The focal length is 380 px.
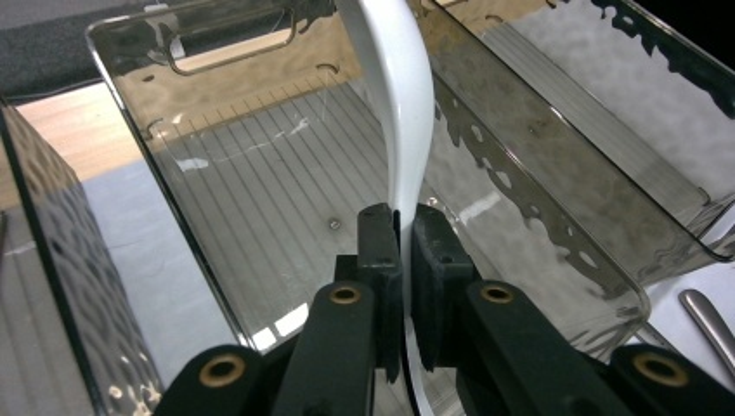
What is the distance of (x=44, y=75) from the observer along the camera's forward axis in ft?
3.398

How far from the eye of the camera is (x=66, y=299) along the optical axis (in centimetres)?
12.9

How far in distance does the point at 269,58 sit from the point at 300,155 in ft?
0.238

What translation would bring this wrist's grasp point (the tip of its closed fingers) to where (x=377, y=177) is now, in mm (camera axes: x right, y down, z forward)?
(-3, -29, 147)

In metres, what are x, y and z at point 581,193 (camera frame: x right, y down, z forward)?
(0.127, -0.009, 0.223)

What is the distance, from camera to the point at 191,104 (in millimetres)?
252

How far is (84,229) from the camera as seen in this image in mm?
188

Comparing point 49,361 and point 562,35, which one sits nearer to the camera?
point 49,361

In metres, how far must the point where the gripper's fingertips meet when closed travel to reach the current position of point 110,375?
0.115

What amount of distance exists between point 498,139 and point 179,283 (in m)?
0.189

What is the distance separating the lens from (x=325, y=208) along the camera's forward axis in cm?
24.3

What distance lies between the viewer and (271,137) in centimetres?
26.3

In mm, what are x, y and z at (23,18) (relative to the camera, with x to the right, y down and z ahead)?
(-1028, -568, 1121)

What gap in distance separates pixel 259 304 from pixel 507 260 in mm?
149

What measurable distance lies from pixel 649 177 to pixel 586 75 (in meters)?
0.105

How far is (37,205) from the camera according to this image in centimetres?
14.6

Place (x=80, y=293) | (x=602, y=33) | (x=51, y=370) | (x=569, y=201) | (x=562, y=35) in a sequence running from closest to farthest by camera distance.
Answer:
(x=80, y=293) → (x=51, y=370) → (x=569, y=201) → (x=602, y=33) → (x=562, y=35)

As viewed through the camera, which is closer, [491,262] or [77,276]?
[77,276]

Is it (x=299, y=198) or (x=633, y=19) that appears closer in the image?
(x=299, y=198)

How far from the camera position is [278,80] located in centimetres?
27.6

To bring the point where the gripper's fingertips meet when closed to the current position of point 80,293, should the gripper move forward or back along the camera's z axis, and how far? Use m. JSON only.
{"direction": "forward", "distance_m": 0.029}

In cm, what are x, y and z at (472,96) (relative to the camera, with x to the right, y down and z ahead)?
(7.1, -7.6, 25.4)

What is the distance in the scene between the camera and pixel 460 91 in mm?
259

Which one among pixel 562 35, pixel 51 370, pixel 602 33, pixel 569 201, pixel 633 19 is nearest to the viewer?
pixel 51 370

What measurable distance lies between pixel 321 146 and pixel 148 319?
0.488 ft

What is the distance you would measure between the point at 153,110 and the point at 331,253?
0.147 m

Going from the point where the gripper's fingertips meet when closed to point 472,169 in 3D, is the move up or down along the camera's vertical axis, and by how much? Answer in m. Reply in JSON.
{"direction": "up", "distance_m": 0.031}
